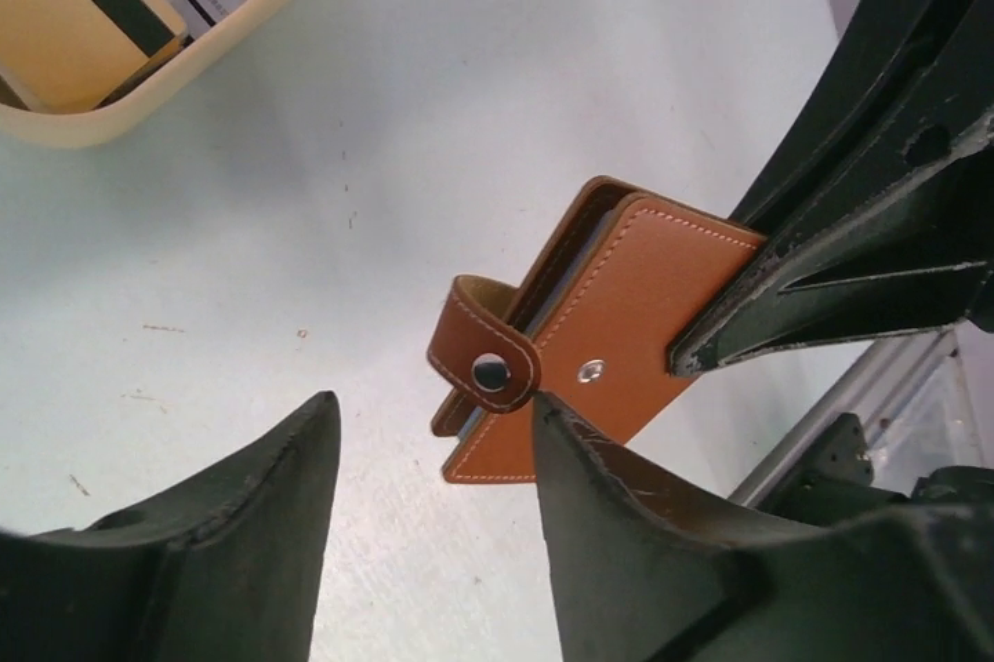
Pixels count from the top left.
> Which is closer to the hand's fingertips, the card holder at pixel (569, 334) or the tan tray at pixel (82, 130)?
The card holder.
